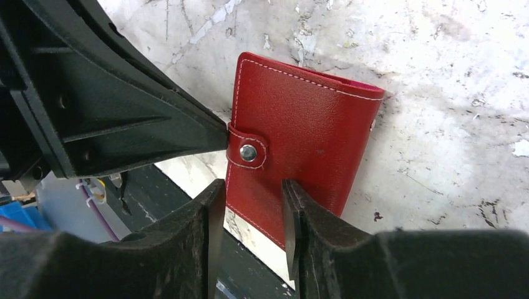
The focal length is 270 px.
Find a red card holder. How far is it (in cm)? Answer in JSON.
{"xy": [304, 112], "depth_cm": 12.7}
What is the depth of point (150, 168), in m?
0.277
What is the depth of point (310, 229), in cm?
8.1
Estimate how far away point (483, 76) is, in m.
0.101
